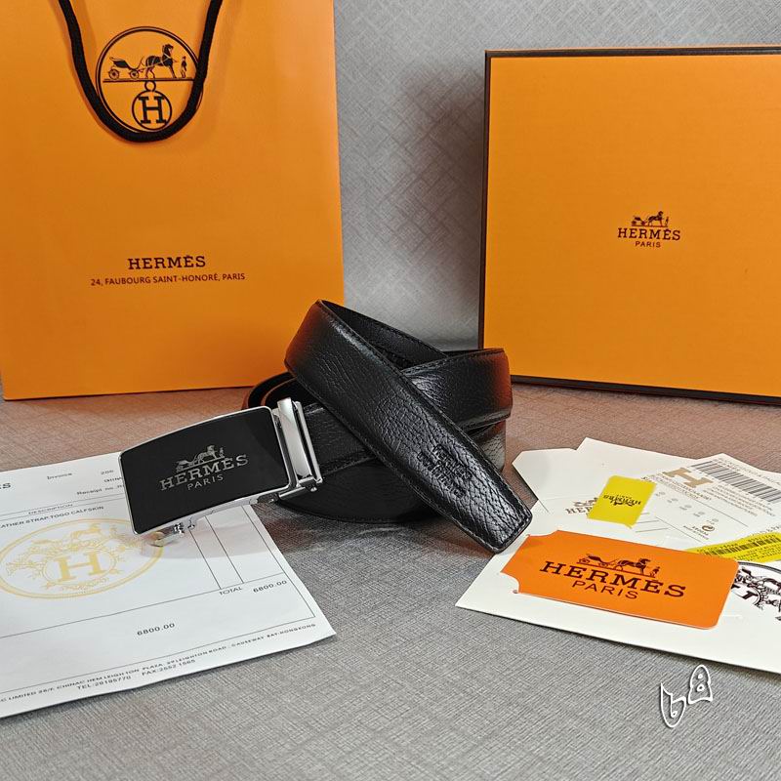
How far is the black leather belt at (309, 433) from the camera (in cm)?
45.7
